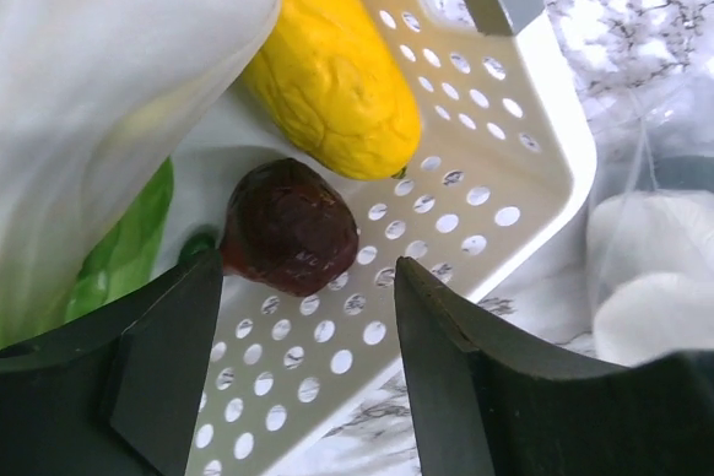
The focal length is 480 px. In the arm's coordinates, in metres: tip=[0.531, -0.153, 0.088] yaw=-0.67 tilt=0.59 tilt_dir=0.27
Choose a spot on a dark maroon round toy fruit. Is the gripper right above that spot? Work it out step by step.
Dark maroon round toy fruit: at (288, 228)
Going straight down, the gripper lands at: (282, 236)
Error right in the image ≈ 0.002 m
Error up in the image ≈ 0.002 m
Image right, in the arm's axes = (cos(yaw), sin(yaw)) = (cos(-0.67), sin(-0.67)) = (0.784, -0.621)
Image up, in the arm's axes = (-sin(yaw), cos(yaw)) = (0.621, 0.784)
Move = error right * image right + error up * image up = 0.002 * (0.784, -0.621) + 0.002 * (0.621, 0.784) = (0.003, 0.000) m
Goal = tip + move = (0.531, -0.153) + (0.003, 0.000) = (0.534, -0.153) m
Distance to move = sqrt(0.003^2 + 0.000^2) = 0.003 m
Lined up (within 0.02 m)? 0.003 < 0.02, so yes
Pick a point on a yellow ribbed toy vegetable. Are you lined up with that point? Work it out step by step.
Yellow ribbed toy vegetable: at (328, 91)
Going straight down, the gripper lands at: (282, 236)
Error right in the image ≈ 0.013 m
Error up in the image ≈ 0.051 m
Image right, in the arm's axes = (cos(yaw), sin(yaw)) = (cos(-0.67), sin(-0.67)) = (0.784, -0.621)
Image up, in the arm's axes = (-sin(yaw), cos(yaw)) = (0.621, 0.784)
Move = error right * image right + error up * image up = 0.013 * (0.784, -0.621) + 0.051 * (0.621, 0.784) = (0.042, 0.032) m
Goal = tip + move = (0.531, -0.153) + (0.042, 0.032) = (0.573, -0.121) m
Distance to move = sqrt(0.042^2 + 0.032^2) = 0.053 m
Lined up (within 0.02 m)? 0.053 >= 0.02, so no
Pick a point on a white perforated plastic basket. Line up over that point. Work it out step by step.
White perforated plastic basket: at (507, 195)
Going straight down, the gripper lands at: (282, 236)
Error right in the image ≈ 0.073 m
Error up in the image ≈ 0.014 m
Image right, in the arm's axes = (cos(yaw), sin(yaw)) = (cos(-0.67), sin(-0.67)) = (0.784, -0.621)
Image up, in the arm's axes = (-sin(yaw), cos(yaw)) = (0.621, 0.784)
Move = error right * image right + error up * image up = 0.073 * (0.784, -0.621) + 0.014 * (0.621, 0.784) = (0.066, -0.034) m
Goal = tip + move = (0.531, -0.153) + (0.066, -0.034) = (0.597, -0.187) m
Distance to move = sqrt(0.066^2 + (-0.034)^2) = 0.074 m
Lined up already (within 0.02 m)? 0.074 >= 0.02, so no
